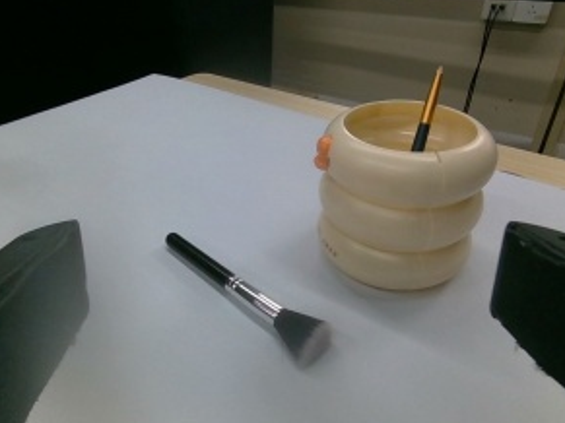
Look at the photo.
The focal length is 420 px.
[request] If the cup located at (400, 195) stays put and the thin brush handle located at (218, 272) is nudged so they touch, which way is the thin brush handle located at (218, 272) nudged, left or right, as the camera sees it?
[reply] Right
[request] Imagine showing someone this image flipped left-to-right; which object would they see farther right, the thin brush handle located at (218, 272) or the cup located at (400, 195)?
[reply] The thin brush handle
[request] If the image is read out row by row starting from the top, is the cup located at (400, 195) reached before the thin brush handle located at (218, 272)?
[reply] Yes
